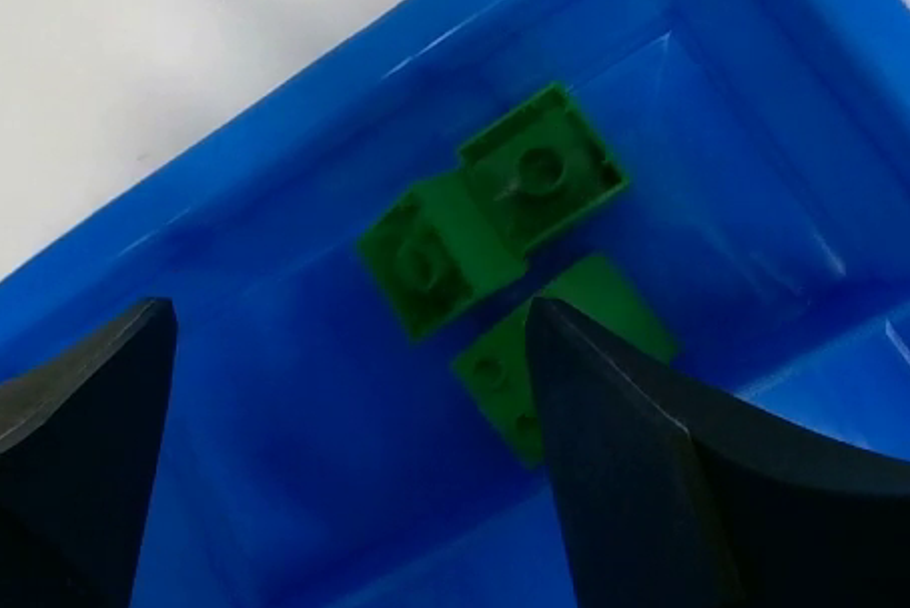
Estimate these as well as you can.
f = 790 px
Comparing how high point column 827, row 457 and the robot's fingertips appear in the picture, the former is lower.
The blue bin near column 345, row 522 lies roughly 9.5 cm from the fingertips.
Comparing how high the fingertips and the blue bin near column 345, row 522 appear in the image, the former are higher.
